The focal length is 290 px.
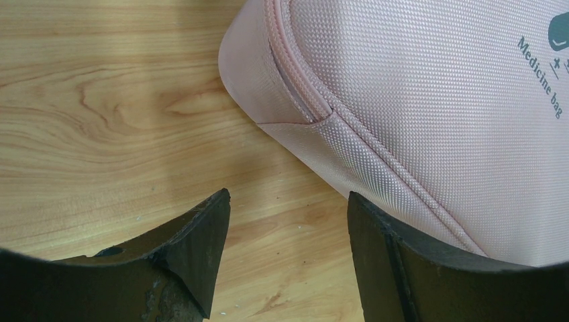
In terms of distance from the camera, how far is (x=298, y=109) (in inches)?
4.72

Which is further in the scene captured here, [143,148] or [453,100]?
[143,148]

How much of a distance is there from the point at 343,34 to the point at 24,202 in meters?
0.182

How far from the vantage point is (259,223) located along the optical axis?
0.208 meters

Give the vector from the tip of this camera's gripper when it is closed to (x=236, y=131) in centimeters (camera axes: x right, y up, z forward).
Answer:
(-3.4, 3.9, 4.3)

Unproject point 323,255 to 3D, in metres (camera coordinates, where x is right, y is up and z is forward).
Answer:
(0.027, -0.074, 0.234)

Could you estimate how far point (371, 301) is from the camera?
0.347 feet

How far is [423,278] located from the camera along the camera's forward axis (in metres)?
0.067

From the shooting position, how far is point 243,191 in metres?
0.200

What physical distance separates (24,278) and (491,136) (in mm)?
172

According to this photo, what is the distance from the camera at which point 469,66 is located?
12.9 centimetres

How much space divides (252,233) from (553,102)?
0.197 metres

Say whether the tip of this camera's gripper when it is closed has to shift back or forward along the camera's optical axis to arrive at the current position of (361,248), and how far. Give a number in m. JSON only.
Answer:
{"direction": "back", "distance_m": 0.031}

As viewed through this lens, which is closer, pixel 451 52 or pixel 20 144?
pixel 451 52

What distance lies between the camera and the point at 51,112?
6.00 inches

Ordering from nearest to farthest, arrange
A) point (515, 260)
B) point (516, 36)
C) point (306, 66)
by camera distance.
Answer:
point (306, 66)
point (516, 36)
point (515, 260)

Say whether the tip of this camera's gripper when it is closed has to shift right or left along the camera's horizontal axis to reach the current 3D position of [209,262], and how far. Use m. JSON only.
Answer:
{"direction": "left", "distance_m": 0.029}

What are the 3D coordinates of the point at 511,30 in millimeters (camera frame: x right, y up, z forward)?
(105, 63, 136)

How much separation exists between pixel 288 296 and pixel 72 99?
195 millimetres

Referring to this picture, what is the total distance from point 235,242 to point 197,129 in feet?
0.269

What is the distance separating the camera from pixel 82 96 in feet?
0.514

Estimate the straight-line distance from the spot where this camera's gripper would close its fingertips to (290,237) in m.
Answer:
0.080

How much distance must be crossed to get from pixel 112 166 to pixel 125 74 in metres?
0.054

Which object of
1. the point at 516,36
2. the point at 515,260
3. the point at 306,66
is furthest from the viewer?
the point at 515,260

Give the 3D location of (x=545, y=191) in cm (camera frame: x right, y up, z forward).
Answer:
(14.9, -1.6, 16.8)

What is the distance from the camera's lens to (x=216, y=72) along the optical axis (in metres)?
0.182
